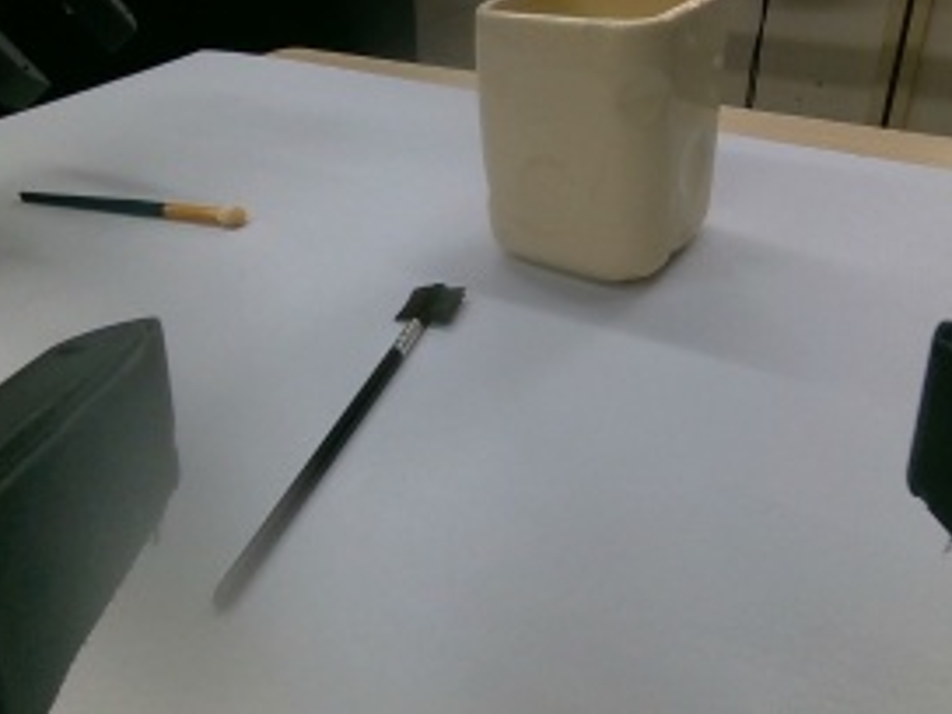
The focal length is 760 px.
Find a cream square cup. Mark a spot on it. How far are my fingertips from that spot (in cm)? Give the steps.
Where the fingertips would meet: pixel (530, 336), depth ≈ 11.2 cm
Cream square cup: pixel (600, 40), depth ≈ 26.4 cm
Ahead = object depth − fingertip depth = 26.4 − 11.2 = 15.2 cm
Right of the fingertips ≈ 3.6 cm
Down from the fingertips ≈ -9.4 cm
Straight-line distance = √(ahead² + right² + down²) = √(15.2² + 3.6² + (-9.4)²) = 18.2 cm
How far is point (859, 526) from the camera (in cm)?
21.0
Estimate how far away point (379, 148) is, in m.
0.477
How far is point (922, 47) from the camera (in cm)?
134.5
